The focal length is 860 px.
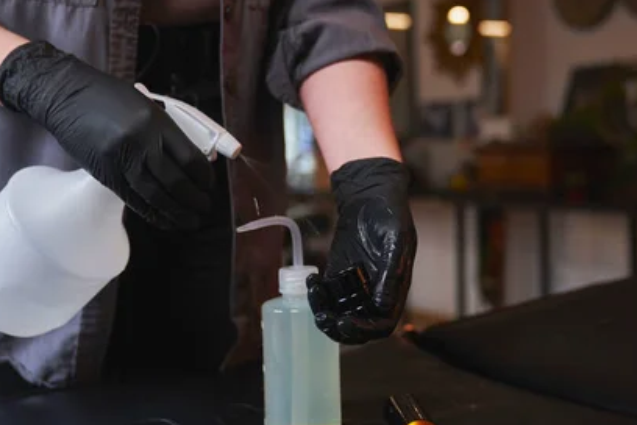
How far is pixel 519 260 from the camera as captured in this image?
3703mm

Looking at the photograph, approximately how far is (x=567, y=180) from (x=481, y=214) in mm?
858

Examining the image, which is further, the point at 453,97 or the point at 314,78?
the point at 453,97

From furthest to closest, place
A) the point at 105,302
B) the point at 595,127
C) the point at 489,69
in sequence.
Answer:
the point at 489,69 → the point at 595,127 → the point at 105,302

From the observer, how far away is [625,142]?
109 inches

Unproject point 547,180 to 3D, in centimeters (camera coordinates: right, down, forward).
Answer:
(78, -11, 292)

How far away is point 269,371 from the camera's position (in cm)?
63

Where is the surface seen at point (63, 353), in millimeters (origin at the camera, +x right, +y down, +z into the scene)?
(-233, 129, 796)

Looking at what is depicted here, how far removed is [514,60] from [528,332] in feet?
9.84

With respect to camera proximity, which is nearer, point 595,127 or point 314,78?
point 314,78

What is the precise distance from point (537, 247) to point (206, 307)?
295 cm

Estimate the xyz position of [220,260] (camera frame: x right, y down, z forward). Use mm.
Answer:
(-99, 49, 883)

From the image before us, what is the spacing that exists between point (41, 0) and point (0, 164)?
0.15 m

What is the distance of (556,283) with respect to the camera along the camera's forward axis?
358 cm

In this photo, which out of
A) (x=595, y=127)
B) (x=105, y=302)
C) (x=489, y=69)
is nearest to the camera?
(x=105, y=302)

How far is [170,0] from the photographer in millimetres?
848

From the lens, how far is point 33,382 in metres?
0.81

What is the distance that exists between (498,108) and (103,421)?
3.24m

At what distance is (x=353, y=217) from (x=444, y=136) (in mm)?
3418

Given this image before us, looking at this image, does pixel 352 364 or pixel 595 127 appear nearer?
pixel 352 364

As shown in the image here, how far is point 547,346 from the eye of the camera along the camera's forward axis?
78 centimetres

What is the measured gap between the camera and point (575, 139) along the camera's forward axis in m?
2.92

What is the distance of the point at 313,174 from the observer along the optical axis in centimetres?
427
